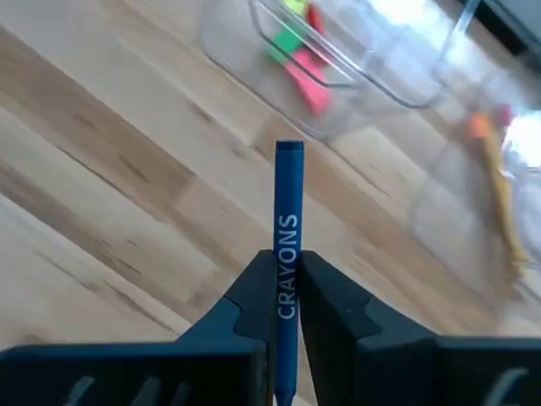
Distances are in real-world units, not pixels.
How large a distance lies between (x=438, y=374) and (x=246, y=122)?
0.270m

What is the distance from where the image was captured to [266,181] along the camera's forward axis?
0.292 meters

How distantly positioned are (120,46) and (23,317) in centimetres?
19.8

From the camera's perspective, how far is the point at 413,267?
1.081ft

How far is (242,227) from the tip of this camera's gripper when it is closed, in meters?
0.173

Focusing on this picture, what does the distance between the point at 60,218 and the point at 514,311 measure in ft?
1.346

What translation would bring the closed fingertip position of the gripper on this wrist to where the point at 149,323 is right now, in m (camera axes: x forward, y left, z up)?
(0.138, 0.089, -0.063)

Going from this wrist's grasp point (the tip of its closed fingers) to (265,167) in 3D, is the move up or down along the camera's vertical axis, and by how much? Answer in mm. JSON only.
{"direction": "up", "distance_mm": 47}

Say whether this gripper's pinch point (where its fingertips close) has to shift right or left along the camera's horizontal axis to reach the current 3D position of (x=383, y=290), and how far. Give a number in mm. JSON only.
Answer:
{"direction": "right", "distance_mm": 90}

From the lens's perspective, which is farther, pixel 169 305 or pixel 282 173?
pixel 169 305

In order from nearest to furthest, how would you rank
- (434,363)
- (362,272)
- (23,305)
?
(434,363), (23,305), (362,272)

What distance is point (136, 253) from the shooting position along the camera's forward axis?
25.1cm

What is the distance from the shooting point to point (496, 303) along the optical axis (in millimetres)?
357

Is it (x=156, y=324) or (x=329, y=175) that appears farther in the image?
(x=329, y=175)

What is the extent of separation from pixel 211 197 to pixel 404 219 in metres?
0.175

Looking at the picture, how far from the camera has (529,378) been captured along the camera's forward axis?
0.037 m

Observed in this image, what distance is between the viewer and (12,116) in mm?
235

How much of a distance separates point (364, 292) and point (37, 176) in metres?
0.237

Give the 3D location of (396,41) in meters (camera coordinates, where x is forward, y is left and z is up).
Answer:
(0.359, -0.122, 0.157)

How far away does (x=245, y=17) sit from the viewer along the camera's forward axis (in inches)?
12.05

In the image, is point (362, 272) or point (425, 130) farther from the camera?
point (425, 130)

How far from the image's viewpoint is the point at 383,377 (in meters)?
0.051

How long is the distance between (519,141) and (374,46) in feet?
0.629

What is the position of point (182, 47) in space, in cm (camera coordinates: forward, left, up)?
(28.3, 6.9, 12.1)

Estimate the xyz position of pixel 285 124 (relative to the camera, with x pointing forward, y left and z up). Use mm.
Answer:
(305, -12, 65)

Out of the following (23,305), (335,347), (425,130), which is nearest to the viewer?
(335,347)

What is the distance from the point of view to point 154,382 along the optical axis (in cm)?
3.5
